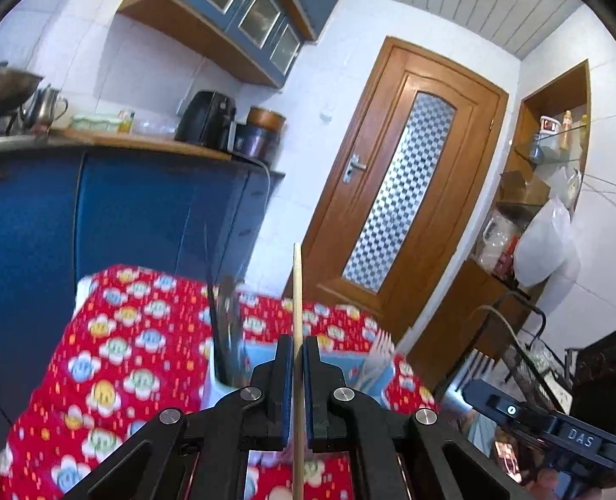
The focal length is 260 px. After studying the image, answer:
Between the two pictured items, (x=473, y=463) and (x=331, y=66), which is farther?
(x=331, y=66)

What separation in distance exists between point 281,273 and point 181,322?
53.97 inches

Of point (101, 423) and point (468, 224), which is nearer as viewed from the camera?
point (101, 423)

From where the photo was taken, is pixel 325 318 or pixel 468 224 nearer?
pixel 325 318

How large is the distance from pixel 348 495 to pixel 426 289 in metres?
1.492

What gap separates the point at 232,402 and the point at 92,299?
0.365 m

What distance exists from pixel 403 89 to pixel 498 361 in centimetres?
149.3

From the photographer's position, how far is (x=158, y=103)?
3.214 ft

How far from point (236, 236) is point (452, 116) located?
1.466 m

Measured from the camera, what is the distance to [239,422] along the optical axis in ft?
0.200

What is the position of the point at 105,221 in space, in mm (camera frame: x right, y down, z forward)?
(-520, -88, 526)

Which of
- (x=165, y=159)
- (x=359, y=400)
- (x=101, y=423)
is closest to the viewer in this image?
(x=359, y=400)

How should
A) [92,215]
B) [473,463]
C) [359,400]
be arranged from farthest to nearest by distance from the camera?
[92,215]
[359,400]
[473,463]

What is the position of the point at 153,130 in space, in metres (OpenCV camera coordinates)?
(-0.595, -0.487, 0.825)

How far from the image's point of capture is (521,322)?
2.188ft

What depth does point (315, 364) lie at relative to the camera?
9.5cm

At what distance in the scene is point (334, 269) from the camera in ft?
5.318

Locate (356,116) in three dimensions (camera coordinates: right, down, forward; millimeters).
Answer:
(289, -805, 1411)

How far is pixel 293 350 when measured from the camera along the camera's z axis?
0.115 m

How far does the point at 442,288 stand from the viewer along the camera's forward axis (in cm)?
141.8

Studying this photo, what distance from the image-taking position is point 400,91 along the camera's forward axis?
1.315 m

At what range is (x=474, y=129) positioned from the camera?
4.074 ft

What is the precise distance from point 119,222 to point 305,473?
713 millimetres
